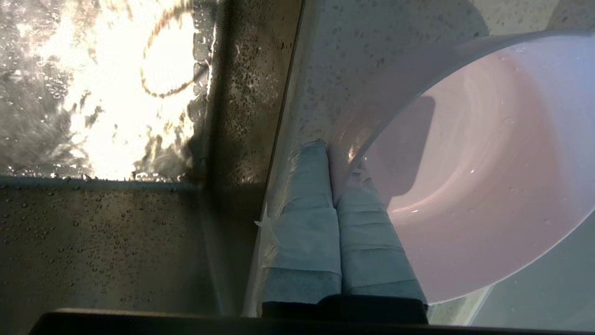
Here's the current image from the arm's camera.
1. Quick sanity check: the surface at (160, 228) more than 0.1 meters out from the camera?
yes
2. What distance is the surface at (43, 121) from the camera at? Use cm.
32.3 centimeters or so.
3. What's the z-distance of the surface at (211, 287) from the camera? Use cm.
28.3 centimeters.
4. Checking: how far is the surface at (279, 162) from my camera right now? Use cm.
Around 17.5 centimeters.
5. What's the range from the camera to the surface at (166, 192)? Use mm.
378 millimeters from the camera.
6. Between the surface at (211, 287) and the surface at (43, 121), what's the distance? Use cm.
They're about 25.9 centimeters apart.
